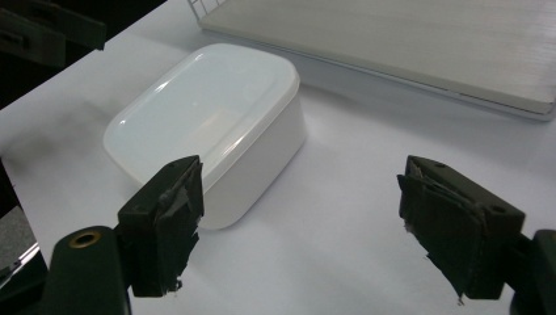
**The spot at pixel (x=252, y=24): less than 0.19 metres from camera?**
no

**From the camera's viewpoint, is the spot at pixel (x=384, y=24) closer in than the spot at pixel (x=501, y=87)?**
no

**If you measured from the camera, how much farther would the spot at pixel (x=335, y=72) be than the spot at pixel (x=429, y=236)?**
by 0.187 metres

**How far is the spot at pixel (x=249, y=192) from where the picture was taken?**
Roughly 0.201 metres from the viewpoint.

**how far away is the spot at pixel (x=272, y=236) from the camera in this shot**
Its depth is about 0.192 metres.

